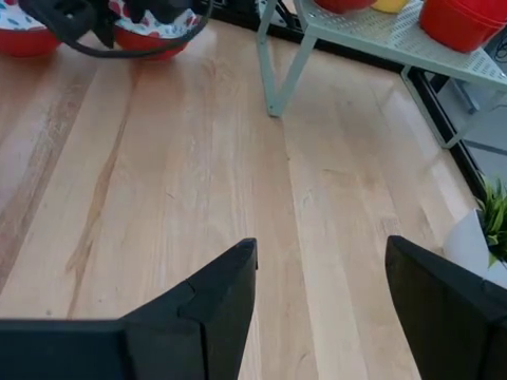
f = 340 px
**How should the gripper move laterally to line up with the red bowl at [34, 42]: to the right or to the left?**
left

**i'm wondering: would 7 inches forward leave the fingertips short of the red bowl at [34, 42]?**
Yes.

